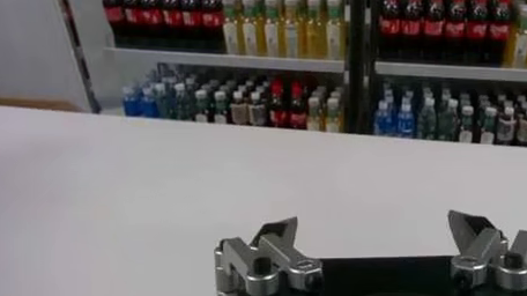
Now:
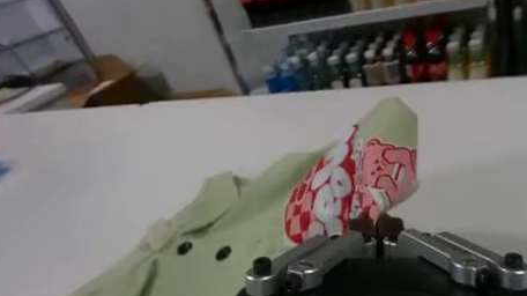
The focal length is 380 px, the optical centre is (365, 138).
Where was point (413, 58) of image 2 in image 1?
[277, 105]
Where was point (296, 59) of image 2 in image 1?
[161, 86]
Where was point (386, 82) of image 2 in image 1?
[251, 123]
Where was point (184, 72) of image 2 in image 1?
[15, 75]
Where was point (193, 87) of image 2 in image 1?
[24, 94]
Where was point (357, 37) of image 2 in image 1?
[228, 77]
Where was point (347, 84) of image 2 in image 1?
[211, 119]
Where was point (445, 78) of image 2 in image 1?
[305, 127]
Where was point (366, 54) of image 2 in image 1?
[235, 95]
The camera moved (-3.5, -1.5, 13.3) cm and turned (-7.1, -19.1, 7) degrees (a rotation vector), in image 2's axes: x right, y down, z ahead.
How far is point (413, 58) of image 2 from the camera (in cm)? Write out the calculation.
In image 1: (277, 105)
Lens distortion: small
Corrected for the turn = (277, 105) rotated by (7.1, 19.1, -7) degrees = (399, 61)
Parallax in x = 399 - 413 = -14 px
Pixels from centre = 399 - 365 = 34 px
Depth = (focal length * move right - pixels from centre * move ahead) / parallax = (380 * (-3.5) - 34 * 13.3) / (-14) = (-1330 - 452.2) / (-14) = -1782.2 / (-14) = 127.3 cm
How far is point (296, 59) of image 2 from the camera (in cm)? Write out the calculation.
In image 1: (161, 86)
Lens distortion: small
Corrected for the turn = (161, 86) rotated by (7.1, 19.1, -7) degrees = (295, 61)
Parallax in y = 61 - 59 = 2 px, too small to triangulate
Depth by eye: about 141.3 cm
